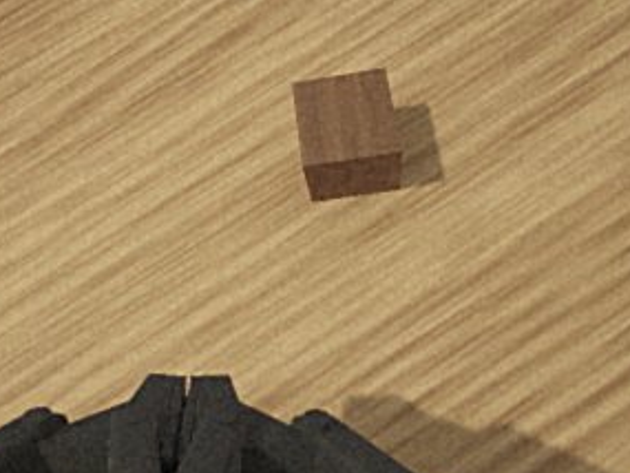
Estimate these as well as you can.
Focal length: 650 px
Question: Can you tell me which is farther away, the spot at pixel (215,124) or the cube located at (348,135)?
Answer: spot at pixel (215,124)

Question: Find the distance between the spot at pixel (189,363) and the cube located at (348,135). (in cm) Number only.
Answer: 8.2

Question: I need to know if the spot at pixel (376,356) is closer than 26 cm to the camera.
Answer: Yes.

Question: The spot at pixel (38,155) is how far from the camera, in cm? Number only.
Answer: 22.4

